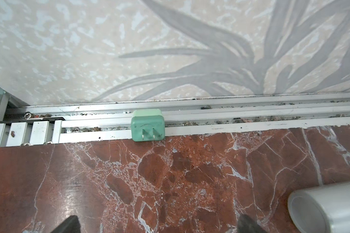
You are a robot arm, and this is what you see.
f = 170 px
* **the green plug at column 147, row 125 vert. offset from the tool axis, wrist cam:** Up 0.3 cm
* **sideways offset of the silver spray bottle at column 342, row 211 from fingertips:** Right 17.2 cm
* **fingertip plane to the silver spray bottle at column 342, row 211:** 4.3 cm
